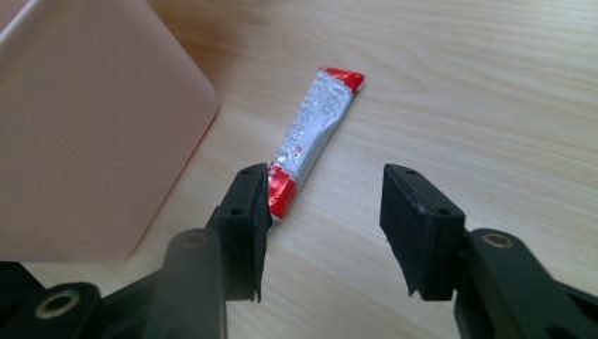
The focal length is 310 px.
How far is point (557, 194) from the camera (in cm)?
16.0
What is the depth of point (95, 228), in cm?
17.5
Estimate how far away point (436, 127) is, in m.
0.188
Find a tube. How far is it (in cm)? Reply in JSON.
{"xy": [310, 133], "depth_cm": 19.5}
